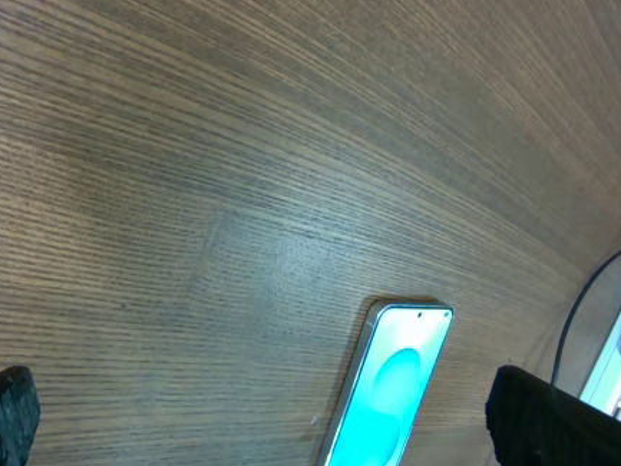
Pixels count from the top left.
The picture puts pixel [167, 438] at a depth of 19 centimeters.
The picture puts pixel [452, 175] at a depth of 26 centimeters.
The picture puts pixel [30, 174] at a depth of 13 centimeters.
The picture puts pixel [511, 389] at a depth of 9 centimeters.
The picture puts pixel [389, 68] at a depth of 20 centimeters.
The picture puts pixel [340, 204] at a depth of 21 centimeters.
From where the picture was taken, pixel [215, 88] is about 16 centimeters away.
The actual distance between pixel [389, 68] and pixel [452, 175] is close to 8 centimeters.
